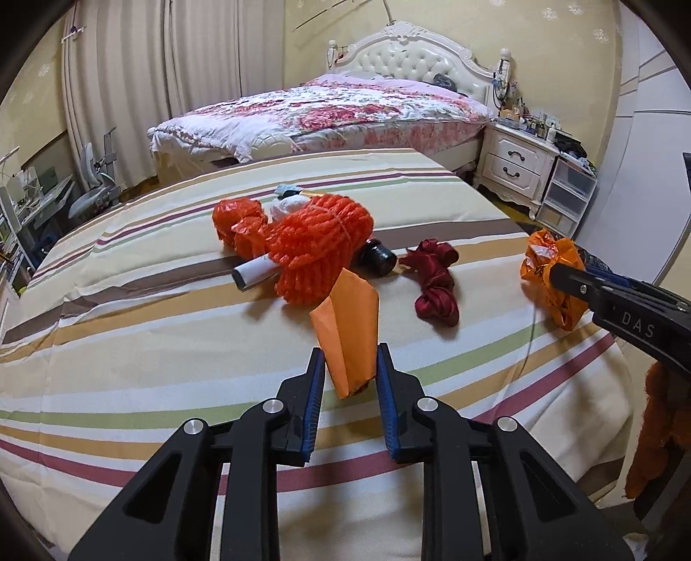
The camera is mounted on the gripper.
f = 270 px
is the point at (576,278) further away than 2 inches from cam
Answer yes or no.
Yes.
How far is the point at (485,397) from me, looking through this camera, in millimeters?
133
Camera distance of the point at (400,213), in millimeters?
263
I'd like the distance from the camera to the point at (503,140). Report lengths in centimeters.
132.3
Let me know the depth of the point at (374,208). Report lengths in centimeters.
26.9
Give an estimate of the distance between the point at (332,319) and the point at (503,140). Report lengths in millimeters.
1871
